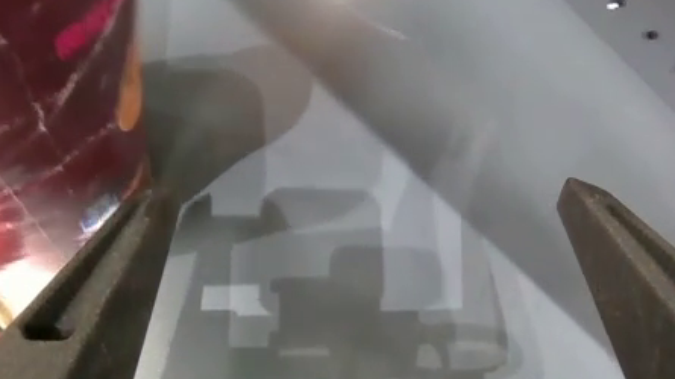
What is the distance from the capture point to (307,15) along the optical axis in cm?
23.4

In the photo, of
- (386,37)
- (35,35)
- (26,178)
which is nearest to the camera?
(35,35)

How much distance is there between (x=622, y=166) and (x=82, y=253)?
0.276 meters

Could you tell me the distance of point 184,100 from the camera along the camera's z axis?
0.643 ft

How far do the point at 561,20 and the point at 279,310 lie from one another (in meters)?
0.229

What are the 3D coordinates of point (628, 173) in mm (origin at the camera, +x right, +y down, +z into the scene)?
(161, -9, 273)

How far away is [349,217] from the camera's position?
0.667ft

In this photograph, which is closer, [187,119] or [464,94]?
[187,119]

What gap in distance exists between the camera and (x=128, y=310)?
0.091 m

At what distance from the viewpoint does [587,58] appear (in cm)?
28.1

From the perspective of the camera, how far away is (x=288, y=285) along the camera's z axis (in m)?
0.182

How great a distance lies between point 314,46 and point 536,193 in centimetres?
13.2

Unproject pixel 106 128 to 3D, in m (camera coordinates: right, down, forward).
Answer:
(-0.044, -0.012, 0.095)

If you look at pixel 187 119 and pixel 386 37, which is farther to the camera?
pixel 386 37

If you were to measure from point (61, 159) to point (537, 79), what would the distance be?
0.247 m

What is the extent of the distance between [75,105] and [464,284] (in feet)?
0.571

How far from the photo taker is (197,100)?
198mm

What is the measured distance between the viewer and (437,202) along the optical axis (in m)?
0.224

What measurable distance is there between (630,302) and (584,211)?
0.081 feet

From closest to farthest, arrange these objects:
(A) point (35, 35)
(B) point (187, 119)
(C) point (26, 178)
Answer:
(A) point (35, 35), (C) point (26, 178), (B) point (187, 119)

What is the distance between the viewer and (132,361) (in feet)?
0.304

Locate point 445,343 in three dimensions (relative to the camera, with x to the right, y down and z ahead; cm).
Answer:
(4.4, 6.3, 19.9)

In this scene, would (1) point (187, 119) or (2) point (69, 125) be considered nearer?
(2) point (69, 125)
